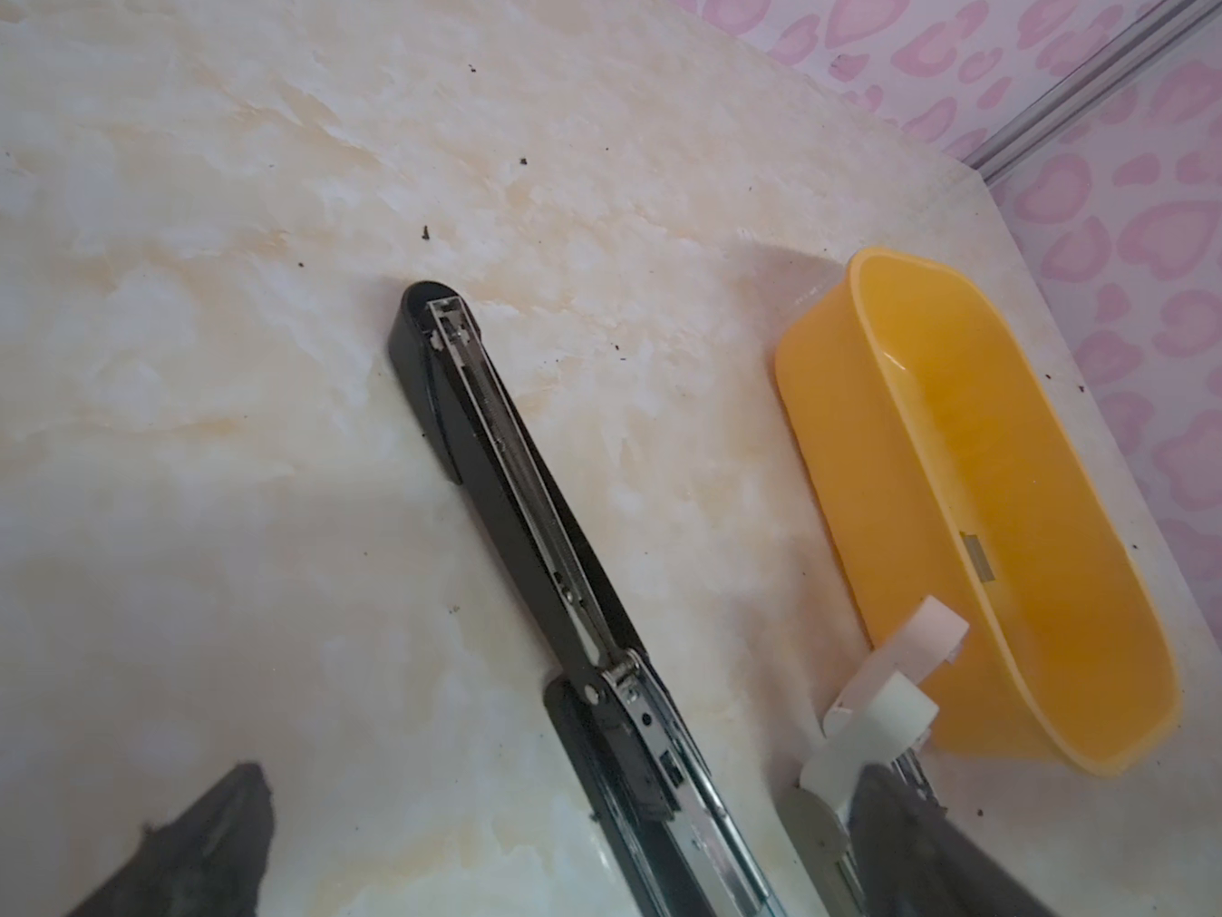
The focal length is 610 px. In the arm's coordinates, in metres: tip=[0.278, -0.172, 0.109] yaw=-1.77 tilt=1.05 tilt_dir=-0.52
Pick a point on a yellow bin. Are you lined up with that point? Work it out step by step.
Yellow bin: pixel (931, 377)
Spot straight below the gripper: (371, 806)
Gap right in the image ~ 0.335 m
Gap up in the image ~ 0.233 m
Image right, in the arm's axes = (cos(yaw), sin(yaw)) = (cos(-1.77), sin(-1.77)) = (-0.198, -0.980)
Image up, in the arm's axes = (-sin(yaw), cos(yaw)) = (0.980, -0.198)
Move = gap right * image right + gap up * image up = 0.335 * (-0.198, -0.980) + 0.233 * (0.980, -0.198) = (0.162, -0.374) m
New position = tip + move = (0.278, -0.172) + (0.162, -0.374) = (0.440, -0.546) m
Distance to move = sqrt(0.162**2 + (-0.374)**2) = 0.408 m
Lined up (within 0.02 m)? 0.408 >= 0.02, so no
